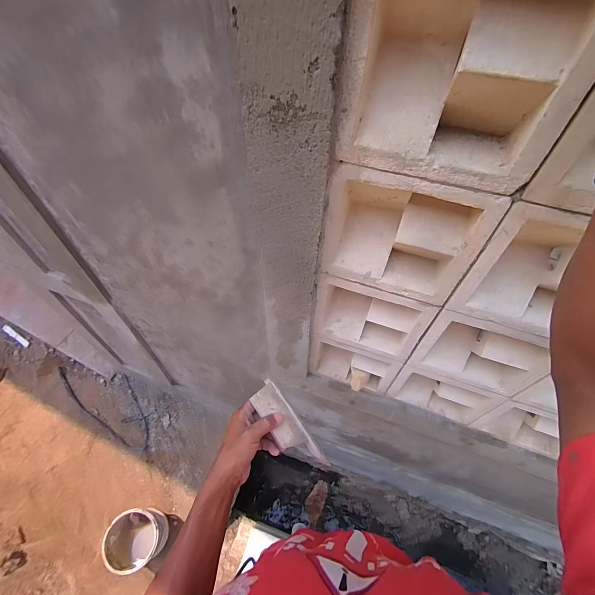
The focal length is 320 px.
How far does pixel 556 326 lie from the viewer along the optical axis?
287 millimetres

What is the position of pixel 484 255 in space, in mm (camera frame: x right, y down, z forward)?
(232, -52, 401)

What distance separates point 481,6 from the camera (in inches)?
10.30

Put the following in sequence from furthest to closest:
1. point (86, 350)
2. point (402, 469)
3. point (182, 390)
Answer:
point (86, 350)
point (182, 390)
point (402, 469)

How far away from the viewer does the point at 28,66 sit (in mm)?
413

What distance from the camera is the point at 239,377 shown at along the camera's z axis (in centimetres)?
105.0

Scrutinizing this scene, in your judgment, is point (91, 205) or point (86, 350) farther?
point (86, 350)

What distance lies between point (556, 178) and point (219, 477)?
524 mm

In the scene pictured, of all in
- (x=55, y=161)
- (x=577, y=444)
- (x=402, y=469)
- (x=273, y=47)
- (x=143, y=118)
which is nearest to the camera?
(x=577, y=444)

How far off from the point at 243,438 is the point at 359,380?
0.386 m

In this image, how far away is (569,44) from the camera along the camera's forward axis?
0.826 ft

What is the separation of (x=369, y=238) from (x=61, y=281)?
861 millimetres

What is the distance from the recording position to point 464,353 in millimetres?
603

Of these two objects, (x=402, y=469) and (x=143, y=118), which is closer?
(x=143, y=118)

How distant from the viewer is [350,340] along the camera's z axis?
2.187 feet

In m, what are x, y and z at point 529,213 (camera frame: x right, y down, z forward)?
(0.245, -0.089, 0.341)

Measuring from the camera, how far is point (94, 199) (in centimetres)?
57.8

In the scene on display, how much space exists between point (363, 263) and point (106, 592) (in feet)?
4.625

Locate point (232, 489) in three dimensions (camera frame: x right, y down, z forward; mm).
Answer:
(-90, 267, 448)

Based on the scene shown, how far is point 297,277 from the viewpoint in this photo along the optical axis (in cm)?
54.1

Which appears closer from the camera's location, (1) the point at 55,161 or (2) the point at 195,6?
(2) the point at 195,6

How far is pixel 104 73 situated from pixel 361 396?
793 millimetres

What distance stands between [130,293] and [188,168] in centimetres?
50.9
